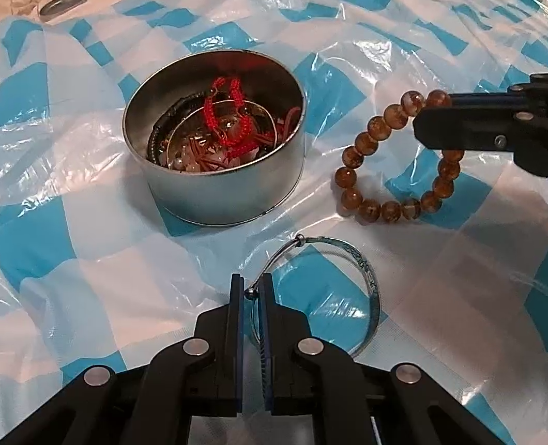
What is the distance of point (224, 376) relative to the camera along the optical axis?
0.073 meters

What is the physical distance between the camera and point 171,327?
13.4 cm

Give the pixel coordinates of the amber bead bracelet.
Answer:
(372, 136)

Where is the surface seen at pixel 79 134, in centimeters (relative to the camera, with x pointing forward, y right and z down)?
(17.8, -12.8, -5.8)

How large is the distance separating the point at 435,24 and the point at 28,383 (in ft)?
1.525

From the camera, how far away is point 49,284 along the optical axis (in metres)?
0.134

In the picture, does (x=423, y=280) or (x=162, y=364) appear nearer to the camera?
(x=162, y=364)

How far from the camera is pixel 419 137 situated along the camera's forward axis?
125 millimetres

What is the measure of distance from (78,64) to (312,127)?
0.190 meters

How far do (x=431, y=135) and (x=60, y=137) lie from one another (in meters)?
0.213

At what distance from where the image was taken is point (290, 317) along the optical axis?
0.323 ft

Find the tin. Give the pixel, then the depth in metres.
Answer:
(214, 156), 0.167 metres

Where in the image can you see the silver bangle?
[369,279]

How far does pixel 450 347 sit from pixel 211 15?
350 millimetres

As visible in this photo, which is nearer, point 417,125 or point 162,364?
point 162,364

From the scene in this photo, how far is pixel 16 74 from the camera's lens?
16.3 centimetres

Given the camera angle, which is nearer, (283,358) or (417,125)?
(283,358)

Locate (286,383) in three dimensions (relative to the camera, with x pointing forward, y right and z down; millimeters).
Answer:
(72, 4, 40)

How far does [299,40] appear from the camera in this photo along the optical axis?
0.231 meters

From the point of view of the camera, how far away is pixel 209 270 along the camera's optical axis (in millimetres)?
153
